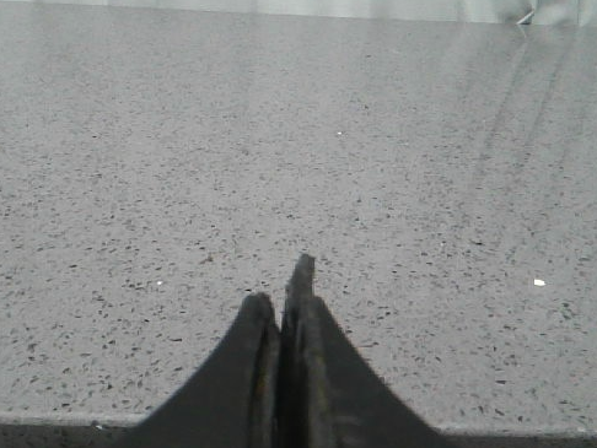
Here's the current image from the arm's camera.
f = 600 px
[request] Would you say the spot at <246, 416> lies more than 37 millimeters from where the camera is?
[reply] yes
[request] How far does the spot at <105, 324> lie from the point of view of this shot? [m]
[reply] 0.224 meters
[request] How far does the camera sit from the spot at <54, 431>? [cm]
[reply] 18.7 centimeters
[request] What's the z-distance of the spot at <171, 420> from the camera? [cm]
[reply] 7.3 centimeters
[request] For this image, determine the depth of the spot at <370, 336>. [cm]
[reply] 22.6 centimeters
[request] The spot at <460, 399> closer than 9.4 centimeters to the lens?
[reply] no
